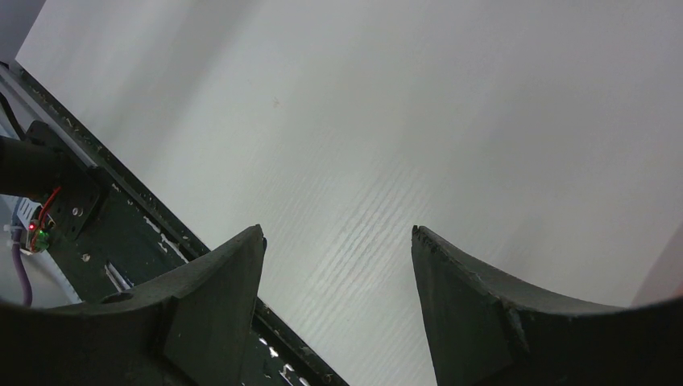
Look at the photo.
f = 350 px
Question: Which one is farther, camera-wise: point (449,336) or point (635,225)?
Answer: point (635,225)

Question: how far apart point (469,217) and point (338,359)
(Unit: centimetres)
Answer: 13.3 cm

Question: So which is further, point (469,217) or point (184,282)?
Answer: point (469,217)

